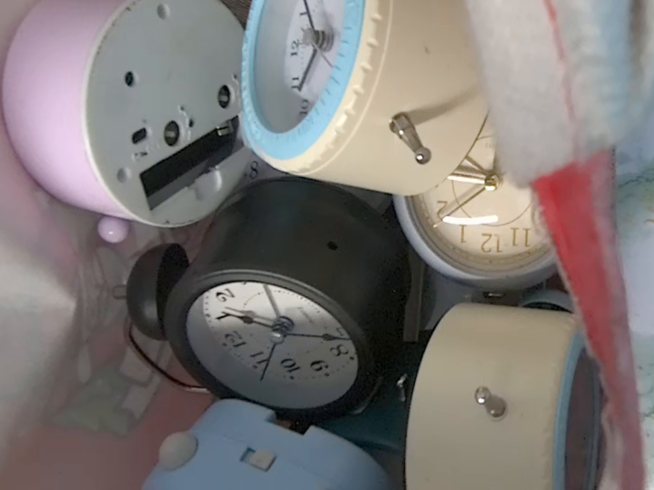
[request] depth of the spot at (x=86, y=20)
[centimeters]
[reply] I'd say 22.7 cm.
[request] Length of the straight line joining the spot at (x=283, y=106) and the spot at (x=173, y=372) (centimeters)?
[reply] About 14.1 cm.
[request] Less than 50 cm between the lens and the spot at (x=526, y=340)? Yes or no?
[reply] yes
